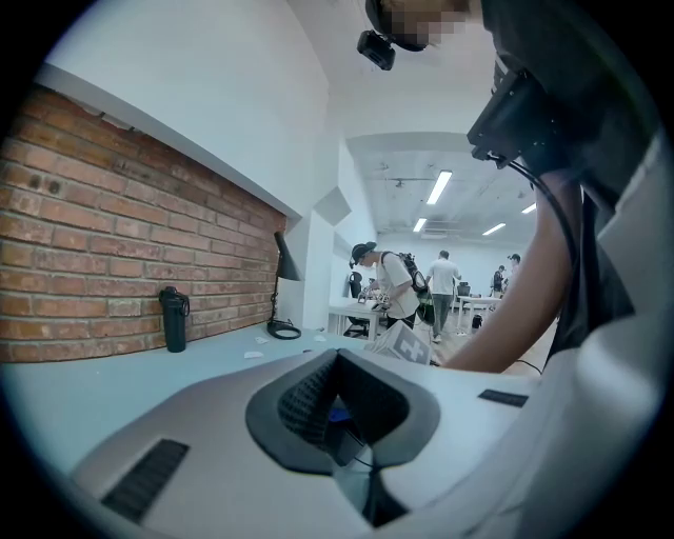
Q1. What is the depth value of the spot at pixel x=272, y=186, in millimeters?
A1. I'd estimate 677 mm.

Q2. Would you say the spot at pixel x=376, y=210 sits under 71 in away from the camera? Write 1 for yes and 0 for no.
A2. 0

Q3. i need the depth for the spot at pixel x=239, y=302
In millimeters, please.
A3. About 702 mm from the camera.

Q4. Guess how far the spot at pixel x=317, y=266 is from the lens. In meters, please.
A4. Estimated at 1.076 m.

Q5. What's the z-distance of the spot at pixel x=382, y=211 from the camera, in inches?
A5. The spot at pixel x=382, y=211 sits about 168.9 in away.

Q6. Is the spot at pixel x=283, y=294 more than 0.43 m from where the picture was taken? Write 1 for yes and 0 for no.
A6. 1

